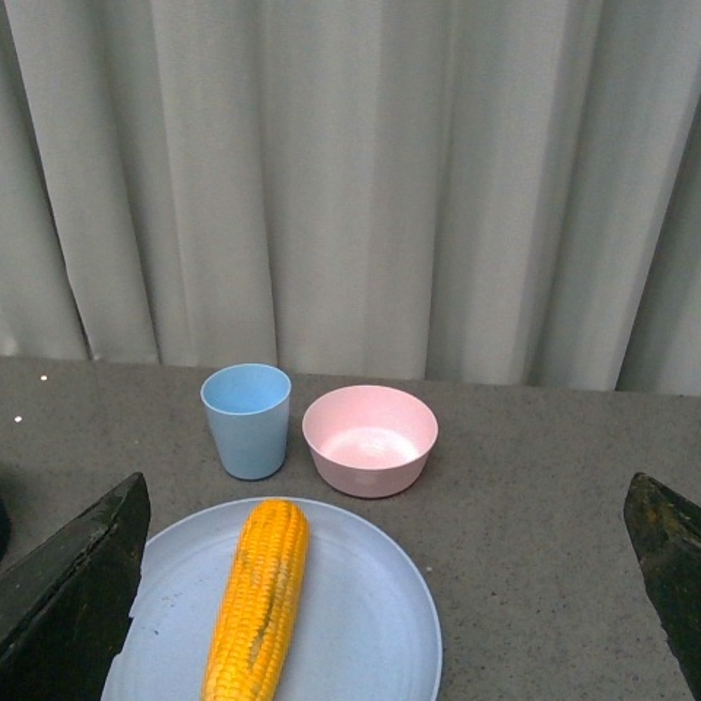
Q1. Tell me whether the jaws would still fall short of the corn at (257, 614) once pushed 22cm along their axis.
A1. No

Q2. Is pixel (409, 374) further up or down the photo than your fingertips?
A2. Up

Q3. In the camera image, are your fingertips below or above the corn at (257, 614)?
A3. Above

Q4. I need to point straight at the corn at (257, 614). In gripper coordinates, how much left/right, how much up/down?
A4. Left by 50mm, down by 237mm

